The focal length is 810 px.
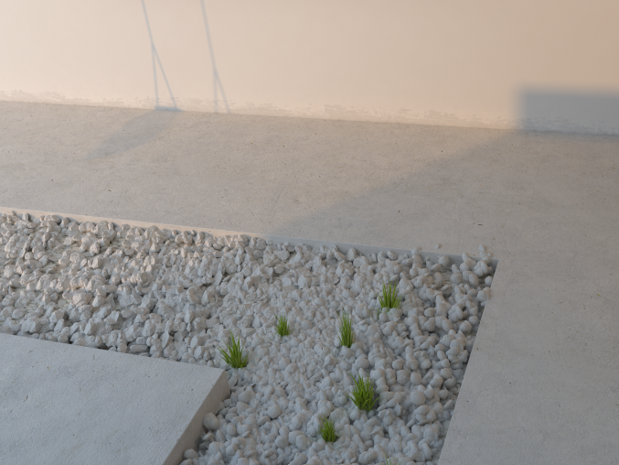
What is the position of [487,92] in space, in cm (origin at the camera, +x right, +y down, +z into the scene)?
(83, -65, 373)

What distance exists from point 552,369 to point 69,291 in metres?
1.82

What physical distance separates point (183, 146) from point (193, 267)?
1054mm

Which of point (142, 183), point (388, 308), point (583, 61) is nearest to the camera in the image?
point (388, 308)

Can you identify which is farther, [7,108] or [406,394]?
[7,108]

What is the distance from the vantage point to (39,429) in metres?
2.35

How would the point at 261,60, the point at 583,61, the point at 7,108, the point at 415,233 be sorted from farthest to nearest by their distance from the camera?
the point at 7,108 → the point at 261,60 → the point at 583,61 → the point at 415,233

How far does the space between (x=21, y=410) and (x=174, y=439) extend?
0.51m

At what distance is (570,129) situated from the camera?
3685 millimetres

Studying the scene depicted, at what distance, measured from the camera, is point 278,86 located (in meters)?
4.12

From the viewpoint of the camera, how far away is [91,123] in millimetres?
4399

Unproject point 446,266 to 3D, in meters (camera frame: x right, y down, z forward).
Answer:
(0.51, 0.13, 3.00)

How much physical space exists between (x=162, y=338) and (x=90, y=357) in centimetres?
25

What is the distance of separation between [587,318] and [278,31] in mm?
2133

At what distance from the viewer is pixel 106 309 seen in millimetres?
2929

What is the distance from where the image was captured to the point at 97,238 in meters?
3.44

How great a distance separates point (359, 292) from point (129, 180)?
1.42 metres

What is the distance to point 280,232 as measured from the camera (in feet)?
10.6

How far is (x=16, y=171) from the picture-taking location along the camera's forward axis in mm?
3989

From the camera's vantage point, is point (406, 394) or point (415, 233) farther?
point (415, 233)

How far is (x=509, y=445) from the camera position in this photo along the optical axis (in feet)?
7.09

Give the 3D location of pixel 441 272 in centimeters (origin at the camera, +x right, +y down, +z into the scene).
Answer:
(49, 15, 297)

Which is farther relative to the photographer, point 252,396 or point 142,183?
point 142,183
